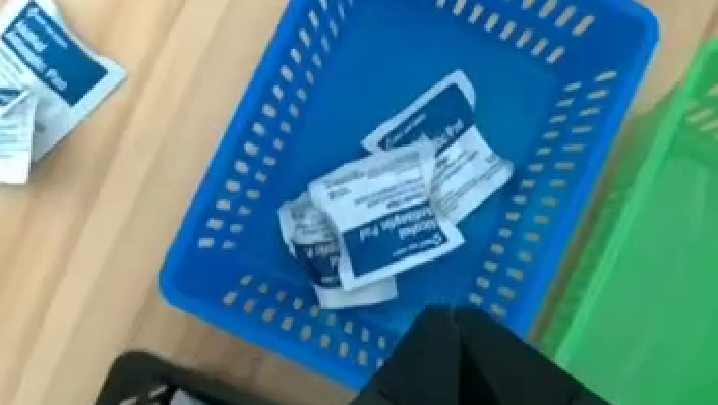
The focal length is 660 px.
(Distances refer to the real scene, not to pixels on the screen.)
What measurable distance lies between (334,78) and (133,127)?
81mm

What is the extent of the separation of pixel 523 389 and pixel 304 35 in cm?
17.4

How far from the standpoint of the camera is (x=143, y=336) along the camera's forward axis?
0.857 ft

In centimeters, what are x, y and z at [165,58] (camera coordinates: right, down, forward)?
(-7.5, -5.6, 26.5)

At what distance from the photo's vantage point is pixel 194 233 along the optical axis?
0.683ft

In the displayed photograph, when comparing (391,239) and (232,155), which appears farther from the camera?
(391,239)

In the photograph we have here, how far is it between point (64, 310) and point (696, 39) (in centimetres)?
28.0

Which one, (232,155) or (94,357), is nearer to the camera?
(232,155)

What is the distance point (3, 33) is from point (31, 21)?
0.012 metres

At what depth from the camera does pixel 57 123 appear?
26.1 centimetres

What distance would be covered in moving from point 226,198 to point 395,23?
101mm

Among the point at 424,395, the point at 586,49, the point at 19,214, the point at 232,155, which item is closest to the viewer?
the point at 424,395

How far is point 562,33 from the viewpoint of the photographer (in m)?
0.240

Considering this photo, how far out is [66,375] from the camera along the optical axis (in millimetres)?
260

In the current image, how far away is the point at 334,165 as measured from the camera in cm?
26.3

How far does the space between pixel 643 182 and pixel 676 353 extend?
0.096 m

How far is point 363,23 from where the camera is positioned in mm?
264

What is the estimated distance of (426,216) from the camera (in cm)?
25.4

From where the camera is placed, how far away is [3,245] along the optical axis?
0.261 metres

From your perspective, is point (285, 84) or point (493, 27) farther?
point (493, 27)

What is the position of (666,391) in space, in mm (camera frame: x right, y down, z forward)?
(128, 79, 264)

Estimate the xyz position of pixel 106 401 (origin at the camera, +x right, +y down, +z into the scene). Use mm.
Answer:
(-78, 62, 207)

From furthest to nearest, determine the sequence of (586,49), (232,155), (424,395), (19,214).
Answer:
(19,214)
(586,49)
(232,155)
(424,395)
